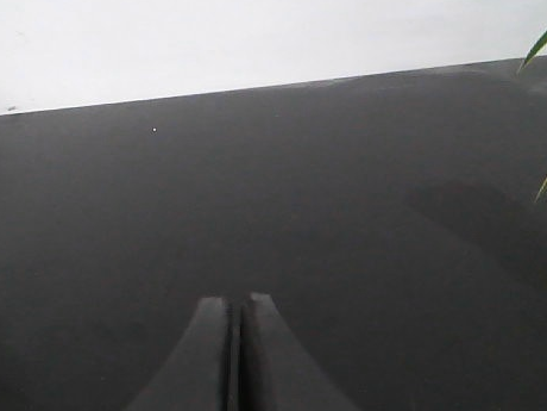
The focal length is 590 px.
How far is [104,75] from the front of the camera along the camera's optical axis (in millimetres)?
832

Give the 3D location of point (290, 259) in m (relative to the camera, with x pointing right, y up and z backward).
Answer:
(0.013, -0.042, -0.464)

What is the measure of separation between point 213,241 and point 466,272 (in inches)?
7.87

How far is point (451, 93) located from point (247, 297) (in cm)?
47.5

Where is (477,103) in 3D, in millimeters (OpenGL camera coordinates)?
(248, 126, -736)

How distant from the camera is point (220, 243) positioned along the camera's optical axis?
492mm

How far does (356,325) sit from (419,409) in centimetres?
7.4

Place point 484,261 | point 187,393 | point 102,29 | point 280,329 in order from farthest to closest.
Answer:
point 102,29 > point 484,261 > point 280,329 > point 187,393

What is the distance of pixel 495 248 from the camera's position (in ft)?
1.51

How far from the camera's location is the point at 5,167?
670 millimetres

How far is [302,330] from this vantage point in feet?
1.28

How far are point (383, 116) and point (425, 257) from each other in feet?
0.99

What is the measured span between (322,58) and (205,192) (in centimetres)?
36.9

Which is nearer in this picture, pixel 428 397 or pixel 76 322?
pixel 428 397

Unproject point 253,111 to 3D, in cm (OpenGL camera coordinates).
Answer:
(-2.6, 12.4, -76.9)

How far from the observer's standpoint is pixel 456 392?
33.8 centimetres

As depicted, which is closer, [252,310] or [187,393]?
[187,393]

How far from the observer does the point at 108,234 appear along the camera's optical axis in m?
0.52

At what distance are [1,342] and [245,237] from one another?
0.666 ft

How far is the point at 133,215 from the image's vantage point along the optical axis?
1.791 feet

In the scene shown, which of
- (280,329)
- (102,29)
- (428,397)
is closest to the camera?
(280,329)

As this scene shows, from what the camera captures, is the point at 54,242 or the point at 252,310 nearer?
the point at 252,310

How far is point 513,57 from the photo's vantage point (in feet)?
2.90
